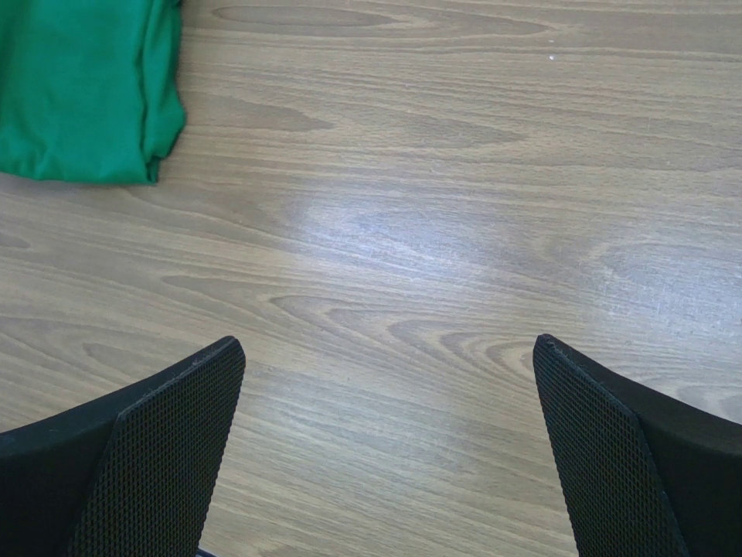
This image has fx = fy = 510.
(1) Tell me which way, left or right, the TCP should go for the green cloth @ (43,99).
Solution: left
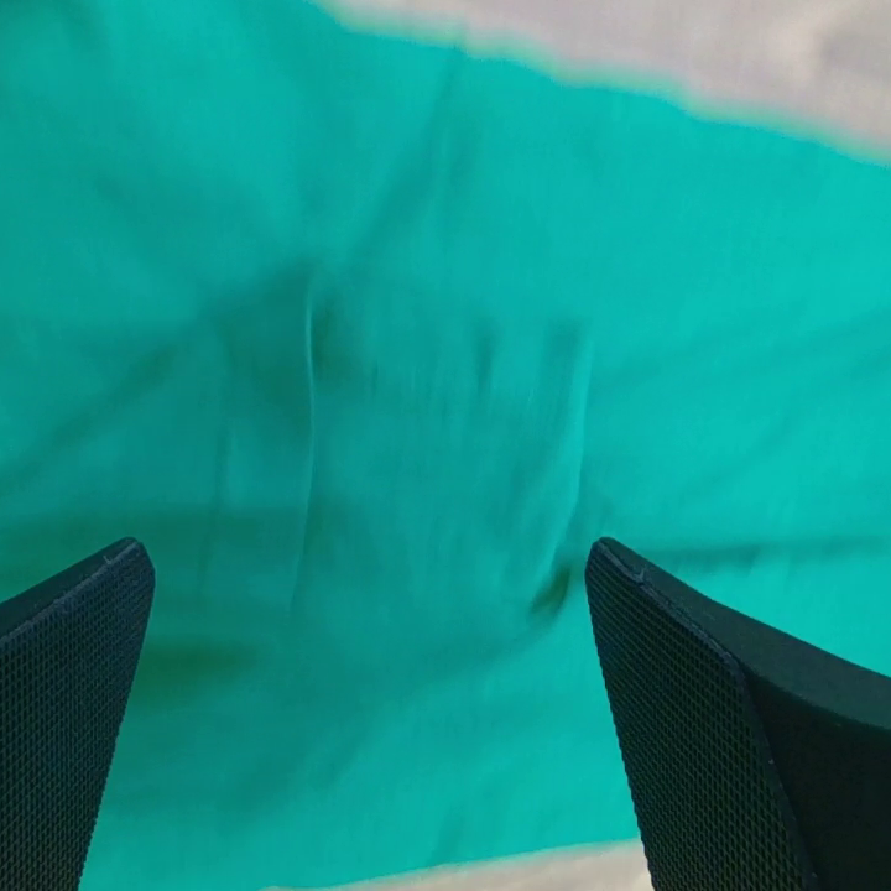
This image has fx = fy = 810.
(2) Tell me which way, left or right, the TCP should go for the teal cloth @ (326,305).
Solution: left
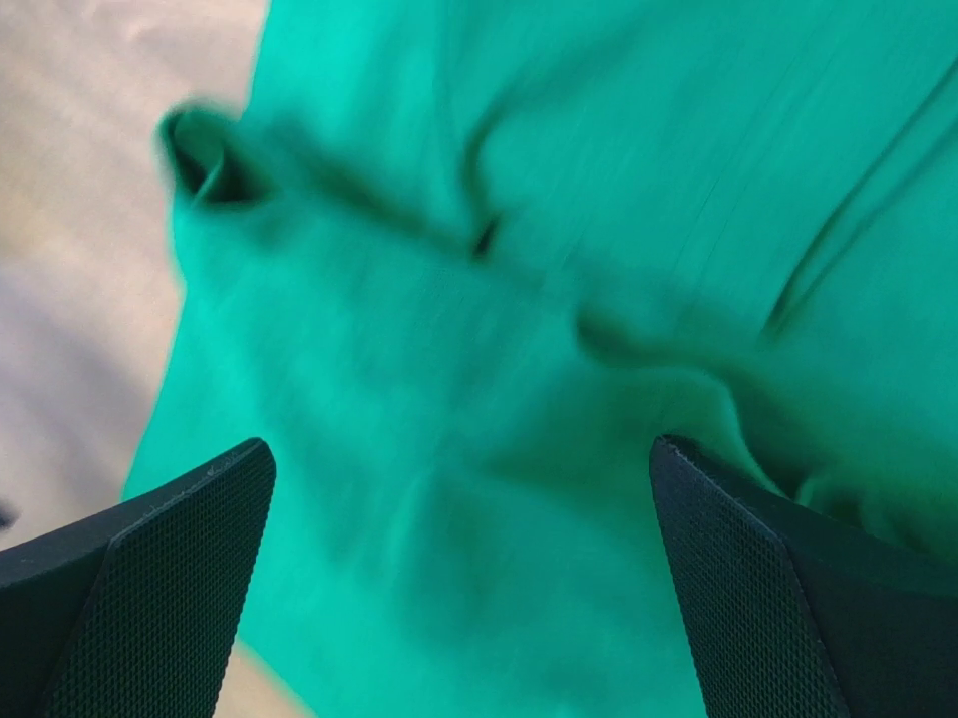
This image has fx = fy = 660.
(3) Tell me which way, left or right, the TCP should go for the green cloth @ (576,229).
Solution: right
